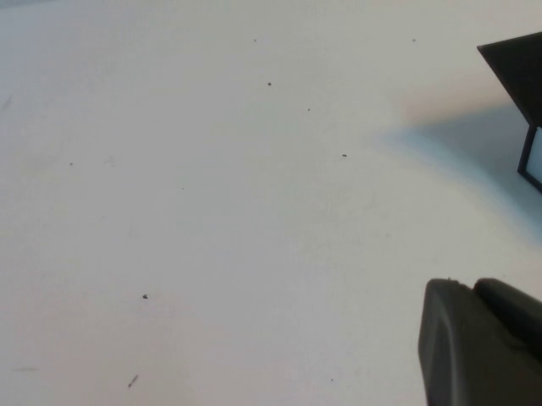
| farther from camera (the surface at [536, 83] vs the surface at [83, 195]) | surface at [83, 195] |
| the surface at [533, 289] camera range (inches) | 10 |
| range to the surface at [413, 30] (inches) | 18 |
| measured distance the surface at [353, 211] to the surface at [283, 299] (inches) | 3 |
